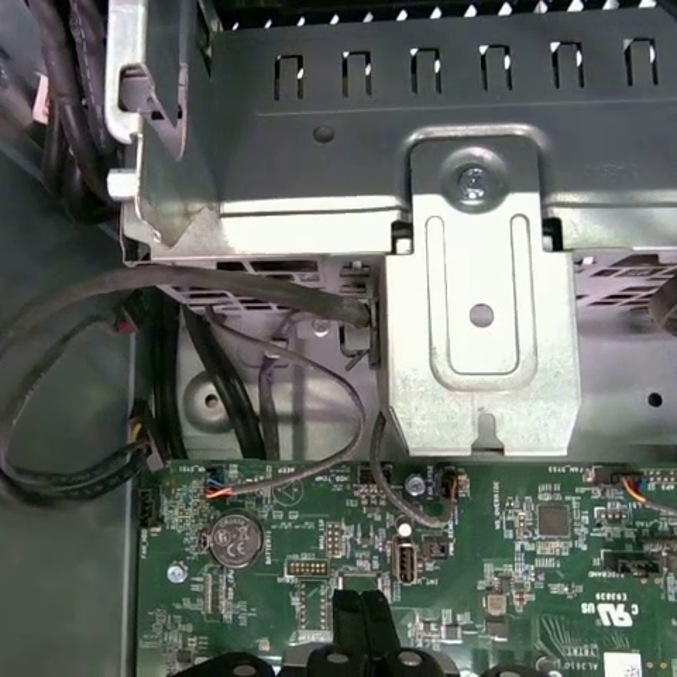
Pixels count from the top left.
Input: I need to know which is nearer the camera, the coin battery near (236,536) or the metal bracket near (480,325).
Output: the metal bracket
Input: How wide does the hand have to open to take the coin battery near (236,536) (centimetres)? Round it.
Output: Around 2 cm across.
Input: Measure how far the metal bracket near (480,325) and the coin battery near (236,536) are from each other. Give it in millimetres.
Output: Estimated: 127 mm.
